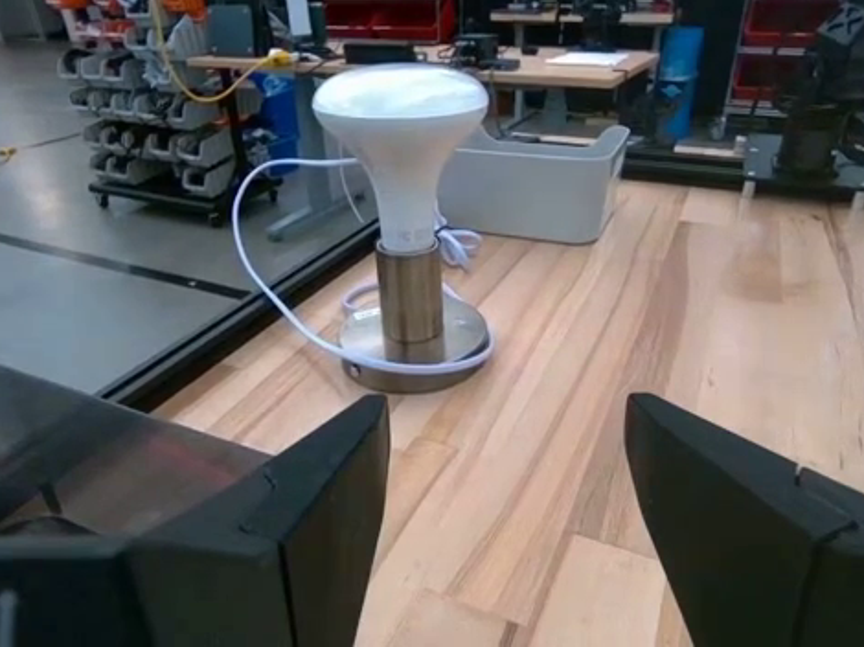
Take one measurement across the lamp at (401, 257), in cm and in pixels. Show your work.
True span ~ 18.5 cm
Edge pixels: (400, 65), (402, 390)
Span in pixels = sqrt((402 - 400)**2 + (390 - 65)**2) = 325 px
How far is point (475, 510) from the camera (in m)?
0.284
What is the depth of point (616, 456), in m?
0.312
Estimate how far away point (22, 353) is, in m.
2.045
